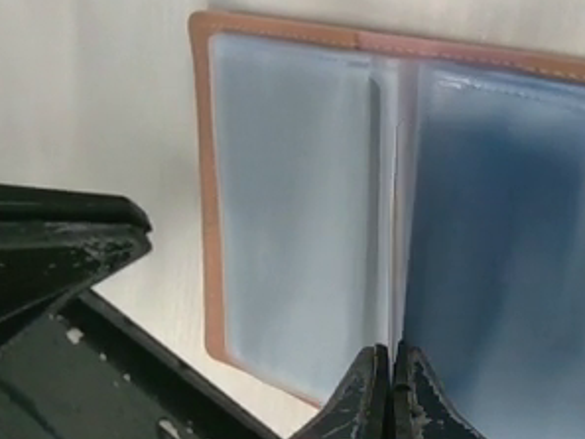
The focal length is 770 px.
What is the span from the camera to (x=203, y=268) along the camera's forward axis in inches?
9.79

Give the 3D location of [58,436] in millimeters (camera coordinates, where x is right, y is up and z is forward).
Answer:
(-101, -95, 351)

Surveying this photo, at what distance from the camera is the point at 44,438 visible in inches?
14.20

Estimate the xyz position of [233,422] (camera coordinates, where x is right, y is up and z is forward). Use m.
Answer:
(-0.019, -0.069, 0.263)

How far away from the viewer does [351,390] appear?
115 millimetres

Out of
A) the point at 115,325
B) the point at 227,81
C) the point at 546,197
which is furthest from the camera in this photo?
the point at 115,325

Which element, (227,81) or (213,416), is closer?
(227,81)

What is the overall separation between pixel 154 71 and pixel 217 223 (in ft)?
0.17

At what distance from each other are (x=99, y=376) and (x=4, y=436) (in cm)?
10.9

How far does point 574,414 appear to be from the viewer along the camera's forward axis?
0.491ft

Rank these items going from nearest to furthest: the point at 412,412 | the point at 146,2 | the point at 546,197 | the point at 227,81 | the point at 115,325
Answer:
the point at 412,412 < the point at 546,197 < the point at 227,81 < the point at 146,2 < the point at 115,325

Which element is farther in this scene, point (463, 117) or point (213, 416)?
point (213, 416)

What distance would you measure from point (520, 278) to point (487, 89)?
0.127 feet

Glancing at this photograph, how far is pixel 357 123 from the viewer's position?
0.18 meters

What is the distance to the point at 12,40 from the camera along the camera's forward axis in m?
0.30

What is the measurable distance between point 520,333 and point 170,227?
134 millimetres

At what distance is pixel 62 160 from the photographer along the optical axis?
0.30m

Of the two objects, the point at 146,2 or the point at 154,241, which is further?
the point at 154,241

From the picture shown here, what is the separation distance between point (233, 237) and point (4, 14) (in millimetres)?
143

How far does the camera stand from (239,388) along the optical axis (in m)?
0.25

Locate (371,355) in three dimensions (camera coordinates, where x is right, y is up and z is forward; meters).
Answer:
(0.014, -0.024, 0.134)

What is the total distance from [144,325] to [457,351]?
0.15 m

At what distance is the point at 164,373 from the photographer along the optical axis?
11.34 inches
